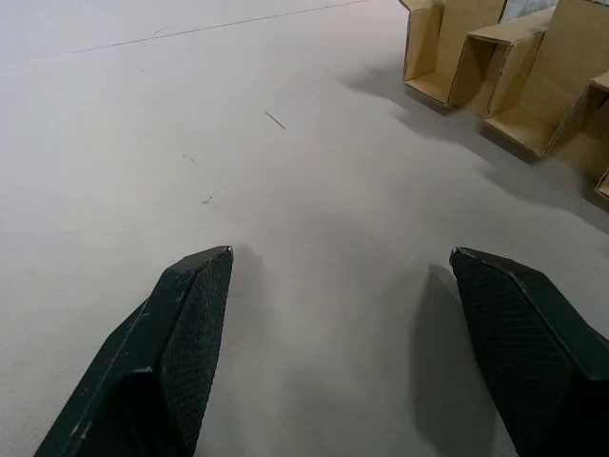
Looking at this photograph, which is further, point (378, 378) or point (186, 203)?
point (186, 203)

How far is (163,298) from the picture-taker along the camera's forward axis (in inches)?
2.68

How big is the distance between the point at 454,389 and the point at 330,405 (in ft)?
0.094

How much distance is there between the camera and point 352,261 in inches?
4.32

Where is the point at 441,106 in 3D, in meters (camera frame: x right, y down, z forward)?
(0.063, -0.059, 0.174)

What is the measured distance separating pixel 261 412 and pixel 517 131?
0.134 meters

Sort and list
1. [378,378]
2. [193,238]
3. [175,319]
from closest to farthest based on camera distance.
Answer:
[175,319], [378,378], [193,238]

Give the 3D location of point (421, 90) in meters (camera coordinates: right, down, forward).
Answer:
(0.052, -0.064, 0.169)

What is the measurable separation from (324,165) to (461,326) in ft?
0.240

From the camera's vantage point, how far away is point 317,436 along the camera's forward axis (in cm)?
7.9

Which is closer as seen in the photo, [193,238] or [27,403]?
[27,403]

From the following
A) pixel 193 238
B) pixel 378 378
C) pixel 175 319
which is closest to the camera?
pixel 175 319

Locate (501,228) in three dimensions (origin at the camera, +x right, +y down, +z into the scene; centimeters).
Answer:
(6.4, -0.1, 12.1)

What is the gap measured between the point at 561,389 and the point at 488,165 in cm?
10.5

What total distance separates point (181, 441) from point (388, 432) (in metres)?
0.043

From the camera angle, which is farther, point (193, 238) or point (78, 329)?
point (193, 238)

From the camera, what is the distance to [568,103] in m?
0.135

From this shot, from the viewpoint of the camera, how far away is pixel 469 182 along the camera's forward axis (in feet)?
0.452

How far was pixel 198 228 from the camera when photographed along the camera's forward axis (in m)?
0.117

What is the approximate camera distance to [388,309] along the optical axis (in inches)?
3.92

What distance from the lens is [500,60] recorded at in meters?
0.151

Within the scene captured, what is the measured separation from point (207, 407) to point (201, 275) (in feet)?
0.099

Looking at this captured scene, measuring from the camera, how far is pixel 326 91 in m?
0.178
